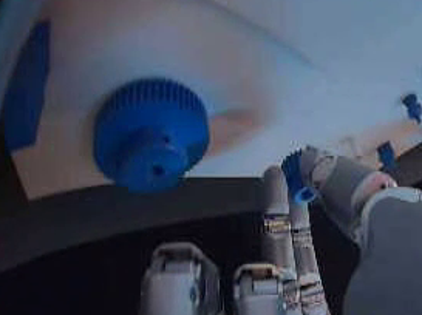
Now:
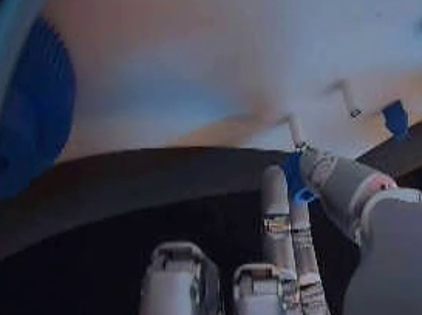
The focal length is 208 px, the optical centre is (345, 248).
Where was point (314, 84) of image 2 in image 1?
[331, 140]
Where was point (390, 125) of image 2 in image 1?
[382, 158]
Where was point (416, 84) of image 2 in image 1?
[399, 130]
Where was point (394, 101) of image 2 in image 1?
[385, 142]
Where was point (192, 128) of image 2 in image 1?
[253, 166]
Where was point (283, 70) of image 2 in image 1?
[314, 135]
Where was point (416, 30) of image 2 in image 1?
[393, 104]
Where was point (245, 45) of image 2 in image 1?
[296, 125]
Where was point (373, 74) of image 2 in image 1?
[368, 130]
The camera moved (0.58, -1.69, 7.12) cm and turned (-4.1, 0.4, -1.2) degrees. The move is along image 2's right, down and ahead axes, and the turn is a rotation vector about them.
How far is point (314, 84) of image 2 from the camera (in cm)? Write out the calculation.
Match in image 1: (331, 140)
Lens distortion: too large to triangulate
Depth ~ 10.7 cm
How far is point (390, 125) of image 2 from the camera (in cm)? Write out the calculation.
Match in image 1: (382, 158)
Lens distortion: too large to triangulate
Depth ~ 16.8 cm
